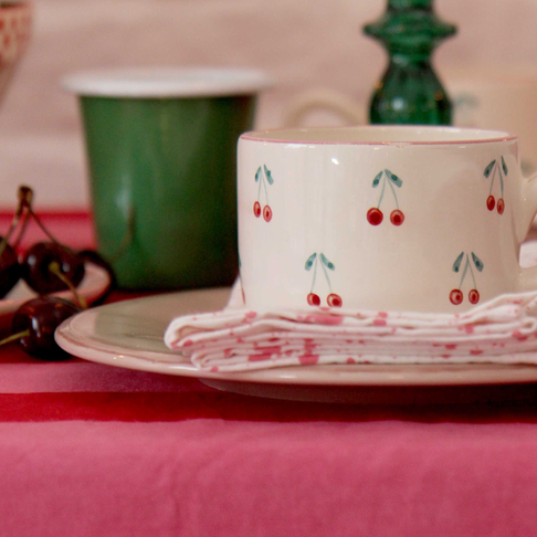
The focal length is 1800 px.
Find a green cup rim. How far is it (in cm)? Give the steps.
Location: (166, 82)
Opposite edges: (61, 82), (271, 82)
Size in pixels = 271 - 61 = 210 px
True size: about 8.7 cm
Depth = focal length * true size / size in pixels = 1800 * 8.7 / 210 = 74.6 cm
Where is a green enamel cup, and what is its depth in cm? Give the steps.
Location: (165, 170)
Opposite edges: (162, 67), (170, 287)
Size in pixels = sqrt((170 - 162)^2 + (287 - 67)^2) = 220 px
True size: about 8.9 cm
Depth = focal length * true size / size in pixels = 1800 * 8.9 / 220 = 72.8 cm
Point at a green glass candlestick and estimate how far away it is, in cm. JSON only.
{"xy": [410, 12], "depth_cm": 75.3}
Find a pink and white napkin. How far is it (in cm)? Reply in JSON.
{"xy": [379, 335], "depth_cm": 54.1}
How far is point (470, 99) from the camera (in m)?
0.83
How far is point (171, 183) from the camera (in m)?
0.73
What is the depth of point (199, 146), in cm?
72.9
